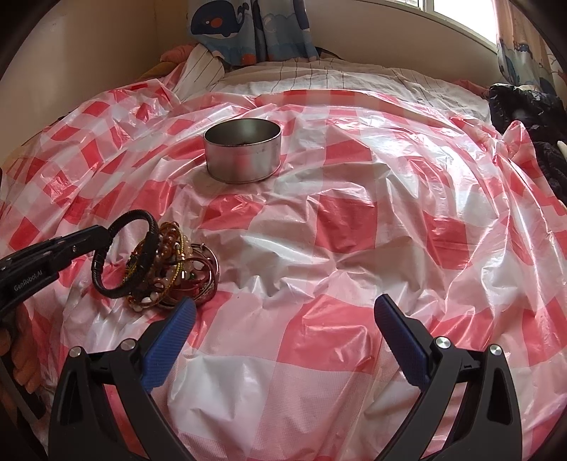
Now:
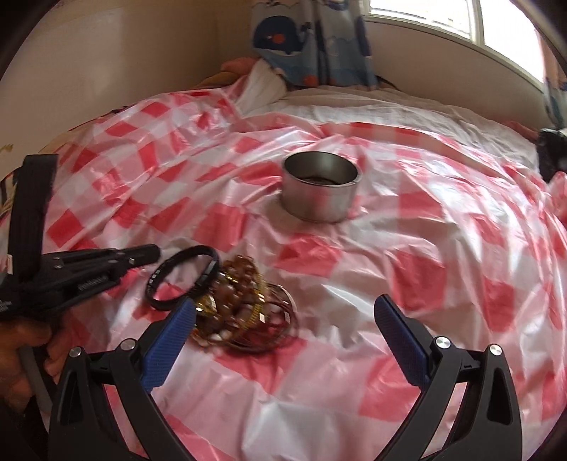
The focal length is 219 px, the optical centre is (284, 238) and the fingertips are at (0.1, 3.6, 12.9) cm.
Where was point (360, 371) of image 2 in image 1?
[284, 317]
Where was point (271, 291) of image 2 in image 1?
[194, 250]
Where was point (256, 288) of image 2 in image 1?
[178, 249]
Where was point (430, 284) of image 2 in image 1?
[359, 224]
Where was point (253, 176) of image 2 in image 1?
[182, 152]
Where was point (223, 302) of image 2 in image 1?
[150, 266]
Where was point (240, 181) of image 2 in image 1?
[170, 159]
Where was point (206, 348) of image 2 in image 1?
[140, 313]
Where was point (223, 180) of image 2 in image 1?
[154, 160]
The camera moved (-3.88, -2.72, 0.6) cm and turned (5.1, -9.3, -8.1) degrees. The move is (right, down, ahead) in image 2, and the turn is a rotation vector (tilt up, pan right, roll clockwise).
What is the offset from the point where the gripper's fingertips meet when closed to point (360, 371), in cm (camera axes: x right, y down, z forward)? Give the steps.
Same point in image 1: (284, 317)
Lens distortion: too large to triangulate
Depth by eye ≈ 12.6 cm
Right of the camera ≈ 5.3 cm
Down from the camera ≈ 9.3 cm
From the fingertips = (right, down, depth) − fingertips = (5.3, 9.3, 12.6) − (0.1, 3.6, 12.9) = (5.2, 5.7, -0.3) cm
Would the fingertips close on that exact spot? no
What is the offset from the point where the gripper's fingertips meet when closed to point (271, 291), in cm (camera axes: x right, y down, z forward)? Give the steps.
Same point in image 1: (194, 250)
Lens distortion: too large to triangulate
Depth by eye ≈ 18.2 cm
Right of the camera = (x − centre x) × depth ÷ focal length = (271 − 284) × 18.2 ÷ 219 = -1.1 cm
Down from the camera = (y − centre y) × depth ÷ focal length = (291 − 238) × 18.2 ÷ 219 = 4.4 cm
From the fingertips = (right, down, depth) − fingertips = (-1.1, 4.4, 18.2) − (0.1, 3.6, 12.9) = (-1.2, 0.8, 5.3) cm
Would the fingertips close on that exact spot? no
